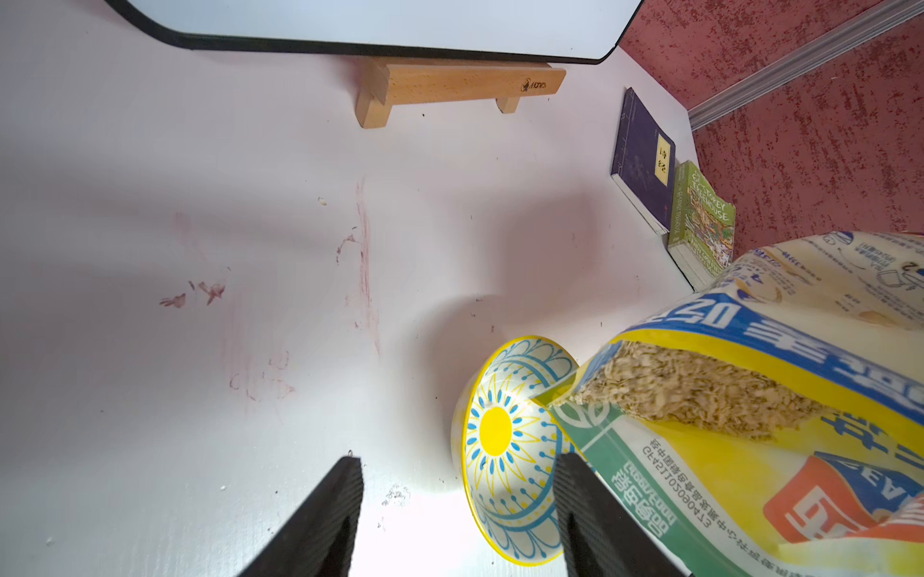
Input: Need to align with the wooden stand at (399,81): what's my horizontal and vertical correction?
Output: left by 1.3 inches; up by 4.0 inches
Input: Lateral offset, tool tip to the bowl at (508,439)?
Output: right by 1.5 inches
Input: how far forward must the claw go to be level with the bowl
Output: 4.1 inches
